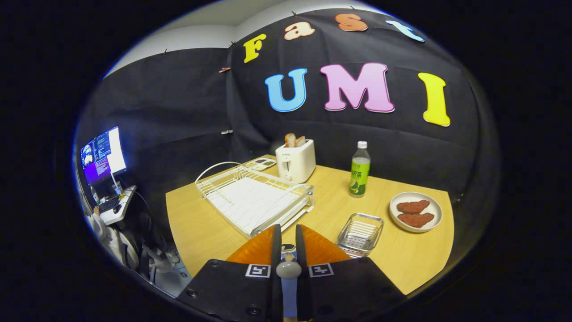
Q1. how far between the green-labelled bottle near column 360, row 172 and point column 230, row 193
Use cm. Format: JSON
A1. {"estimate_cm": 49.6}

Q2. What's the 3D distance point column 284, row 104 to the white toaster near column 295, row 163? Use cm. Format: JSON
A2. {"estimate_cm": 48.4}

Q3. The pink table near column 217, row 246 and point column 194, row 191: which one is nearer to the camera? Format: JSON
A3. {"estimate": null}

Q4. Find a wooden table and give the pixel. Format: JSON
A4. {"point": [201, 223]}

